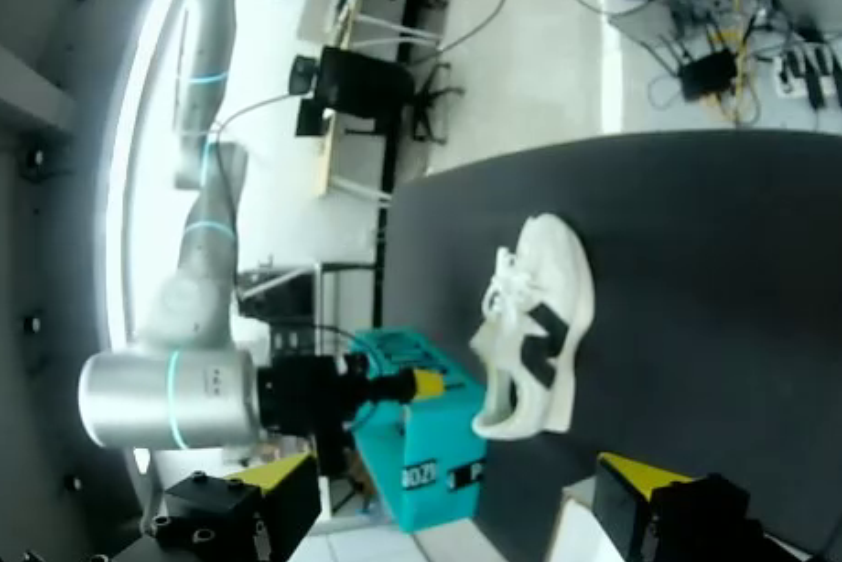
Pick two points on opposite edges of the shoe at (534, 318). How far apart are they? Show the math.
Real span ≈ 27.5 cm
Edge pixels: (508, 437), (557, 217)
Apparent span = sqrt((557 - 508)^2 + (437 - 217)^2) = 225 px
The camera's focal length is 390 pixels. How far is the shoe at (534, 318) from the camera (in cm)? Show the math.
Depth = focal length * real span / apparent span = 390 * 27.5 / 225 = 47.7 cm
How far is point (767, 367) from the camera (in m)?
0.259
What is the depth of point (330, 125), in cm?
245.9
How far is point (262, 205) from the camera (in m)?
2.808
